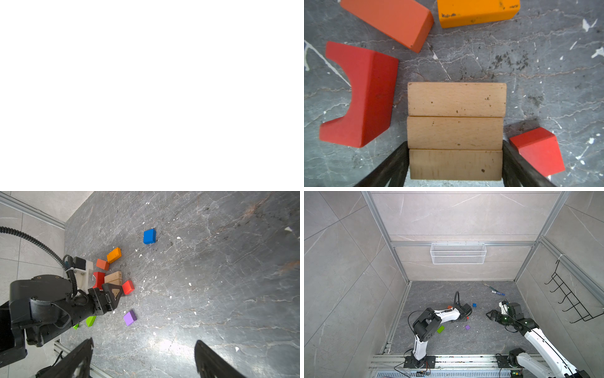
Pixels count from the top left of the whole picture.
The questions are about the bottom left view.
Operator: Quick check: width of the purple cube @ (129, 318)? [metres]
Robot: approx. 0.036 m
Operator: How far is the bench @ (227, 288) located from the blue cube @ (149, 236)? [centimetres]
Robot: approx. 20.2 cm
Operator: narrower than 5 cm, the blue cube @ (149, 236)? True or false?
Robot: true
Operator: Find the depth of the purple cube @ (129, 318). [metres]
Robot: approx. 0.295 m
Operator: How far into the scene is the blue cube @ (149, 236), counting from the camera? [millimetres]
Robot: approx. 274 mm
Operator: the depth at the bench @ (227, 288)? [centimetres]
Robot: approx. 18.9 cm
